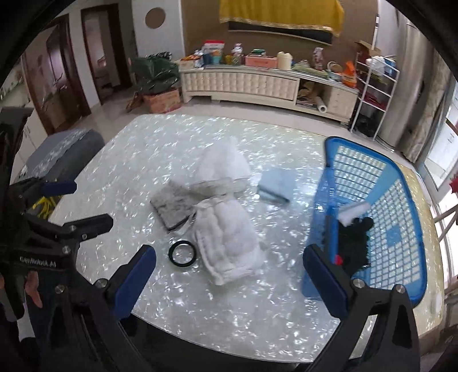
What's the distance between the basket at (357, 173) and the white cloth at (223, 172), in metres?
approx 0.26m
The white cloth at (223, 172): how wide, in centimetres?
That'd be about 10cm.
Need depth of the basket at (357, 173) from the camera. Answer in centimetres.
That's 27cm.
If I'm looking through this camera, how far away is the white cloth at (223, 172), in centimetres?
Estimated at 31cm.
